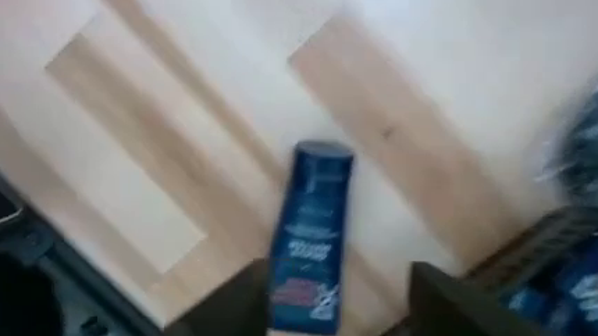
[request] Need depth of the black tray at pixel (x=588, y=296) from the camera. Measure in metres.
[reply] The black tray at pixel (x=588, y=296) sits about 0.182 metres away.
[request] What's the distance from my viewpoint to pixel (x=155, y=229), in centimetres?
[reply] About 22.6 centimetres.
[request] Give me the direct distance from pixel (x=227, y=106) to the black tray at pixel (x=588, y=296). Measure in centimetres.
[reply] Somewhere around 17.9 centimetres.
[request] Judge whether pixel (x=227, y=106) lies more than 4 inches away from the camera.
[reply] Yes
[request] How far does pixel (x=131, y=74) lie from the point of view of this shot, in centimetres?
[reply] 21.6 centimetres or so.
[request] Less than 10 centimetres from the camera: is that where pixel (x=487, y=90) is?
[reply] No
